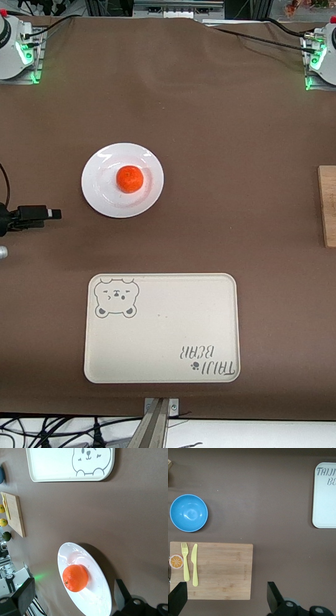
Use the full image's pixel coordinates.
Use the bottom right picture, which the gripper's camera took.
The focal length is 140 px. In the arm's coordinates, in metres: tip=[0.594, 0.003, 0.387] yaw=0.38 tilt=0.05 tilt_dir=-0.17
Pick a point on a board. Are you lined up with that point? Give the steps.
Board: at (220, 570)
Where the gripper would land: (229, 537)
Gap right in the picture: about -0.037 m
Gap up in the picture: about -0.131 m
Picture right, in the arm's axes = (cos(yaw), sin(yaw)) = (cos(0.38), sin(0.38)) = (0.929, 0.371)
Picture up, in the arm's axes = (-sin(yaw), cos(yaw)) = (-0.371, 0.929)
Move = gap right * picture right + gap up * picture up = -0.037 * (0.929, 0.371) + (-0.131) * (-0.371, 0.929) = (0.014, -0.135) m
Target = tip + move = (0.594, 0.003) + (0.014, -0.135) = (0.608, -0.132) m
Distance to move = sqrt(0.014^2 + (-0.135)^2) = 0.136 m
Lined up (within 0.02 m)? 0.136 >= 0.02, so no
